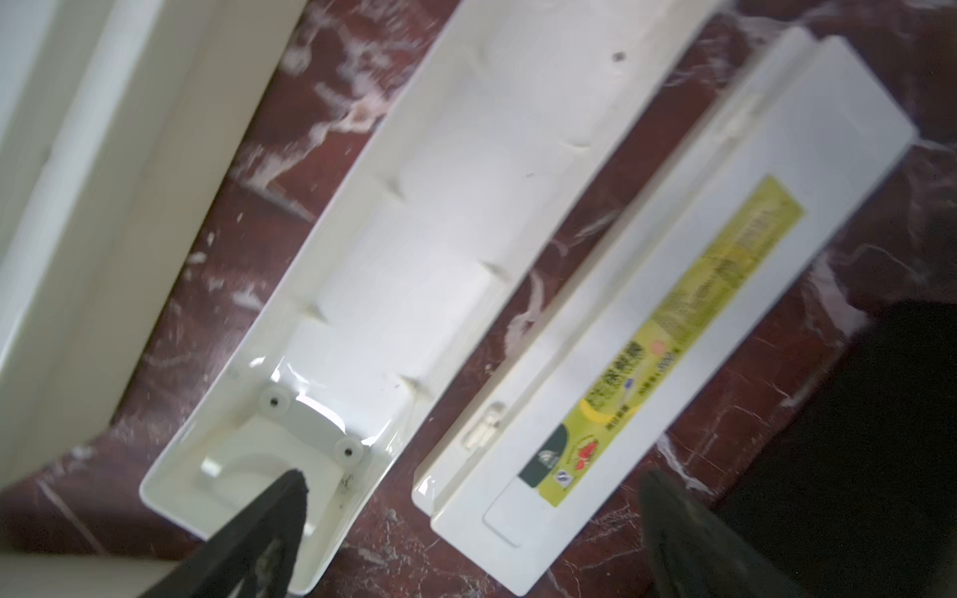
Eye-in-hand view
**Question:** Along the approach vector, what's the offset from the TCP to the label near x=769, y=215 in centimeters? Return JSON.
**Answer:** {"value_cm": 12.5}

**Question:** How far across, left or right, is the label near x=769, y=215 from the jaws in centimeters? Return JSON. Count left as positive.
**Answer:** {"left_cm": -16.5}

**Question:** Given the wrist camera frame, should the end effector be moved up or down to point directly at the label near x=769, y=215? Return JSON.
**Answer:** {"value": "up"}

